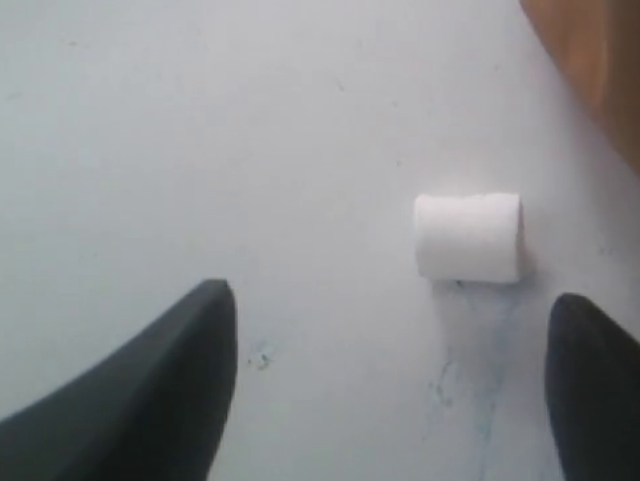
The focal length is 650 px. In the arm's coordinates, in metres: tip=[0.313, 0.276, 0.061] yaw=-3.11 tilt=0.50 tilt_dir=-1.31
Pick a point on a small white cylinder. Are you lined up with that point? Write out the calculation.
Small white cylinder: at (469, 237)
Spot straight below the gripper: (414, 310)
Gap right in the picture ≈ 0.015 m
Gap up in the picture ≈ 0.020 m
Picture right, in the arm's axes = (cos(yaw), sin(yaw)) = (cos(-3.11), sin(-3.11)) = (-1.000, -0.032)
Picture up, in the arm's axes = (-sin(yaw), cos(yaw)) = (0.032, -1.000)
Move = gap right · picture right + gap up · picture up = 0.015 · (-1.000, -0.032) + 0.020 · (0.032, -1.000) = (-0.014, -0.020) m
New position = tip + move = (0.313, 0.276) + (-0.014, -0.020) = (0.299, 0.256) m
Distance to move = √((-0.014)² + (-0.020)²) = 0.024 m
Lined up (within 0.02 m)? 0.024 ≥ 0.02, so no
